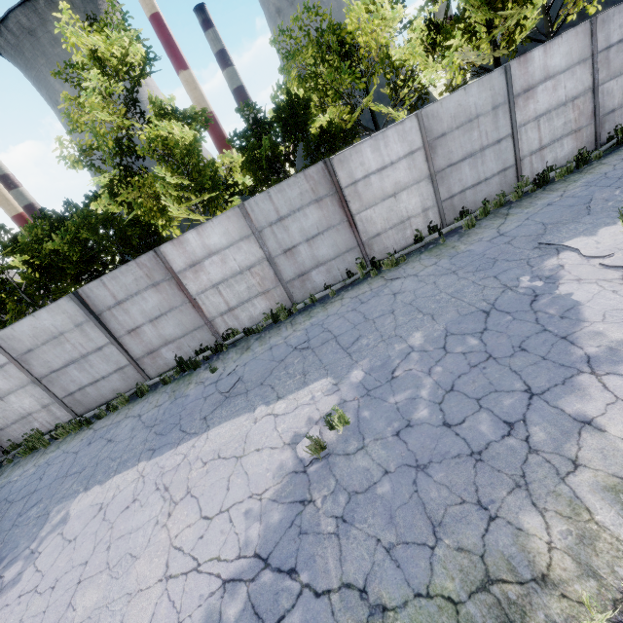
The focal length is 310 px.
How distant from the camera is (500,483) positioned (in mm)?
3760

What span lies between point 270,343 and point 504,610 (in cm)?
741

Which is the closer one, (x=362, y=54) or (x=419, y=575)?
(x=419, y=575)

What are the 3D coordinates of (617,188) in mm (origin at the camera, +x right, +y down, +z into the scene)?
(7847, -3156, 7984)

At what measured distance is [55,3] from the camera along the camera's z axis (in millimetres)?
53438

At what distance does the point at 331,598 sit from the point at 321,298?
7828 millimetres

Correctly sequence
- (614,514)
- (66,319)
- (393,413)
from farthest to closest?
1. (66,319)
2. (393,413)
3. (614,514)

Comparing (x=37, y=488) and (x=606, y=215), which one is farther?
(x=37, y=488)

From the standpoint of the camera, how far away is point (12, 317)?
13633 mm

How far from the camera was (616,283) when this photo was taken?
5500mm

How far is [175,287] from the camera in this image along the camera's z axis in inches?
396

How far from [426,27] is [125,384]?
17247 millimetres

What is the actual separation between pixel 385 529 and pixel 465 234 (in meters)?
8.66

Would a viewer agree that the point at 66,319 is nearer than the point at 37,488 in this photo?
No

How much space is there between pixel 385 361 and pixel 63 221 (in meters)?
12.6

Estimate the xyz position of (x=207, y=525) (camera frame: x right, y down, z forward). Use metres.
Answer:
(-1.69, 3.48, 5.07)

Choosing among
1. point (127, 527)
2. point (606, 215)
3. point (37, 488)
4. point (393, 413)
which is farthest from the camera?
point (37, 488)

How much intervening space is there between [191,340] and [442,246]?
881cm

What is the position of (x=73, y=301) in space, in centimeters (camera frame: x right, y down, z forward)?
(-725, -31, 949)

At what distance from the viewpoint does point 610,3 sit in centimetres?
6316

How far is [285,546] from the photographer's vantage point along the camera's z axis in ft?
13.9

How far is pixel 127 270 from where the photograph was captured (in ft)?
31.6

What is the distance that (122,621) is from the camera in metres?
4.38
